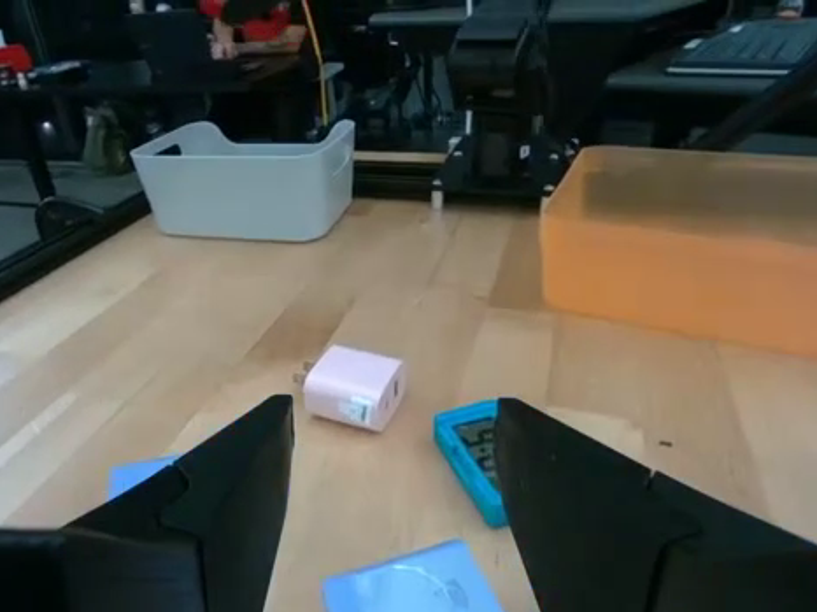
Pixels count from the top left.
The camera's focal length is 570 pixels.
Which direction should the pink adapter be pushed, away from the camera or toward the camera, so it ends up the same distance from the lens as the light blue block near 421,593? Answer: toward the camera
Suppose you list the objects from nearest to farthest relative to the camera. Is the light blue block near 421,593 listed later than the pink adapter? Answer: no
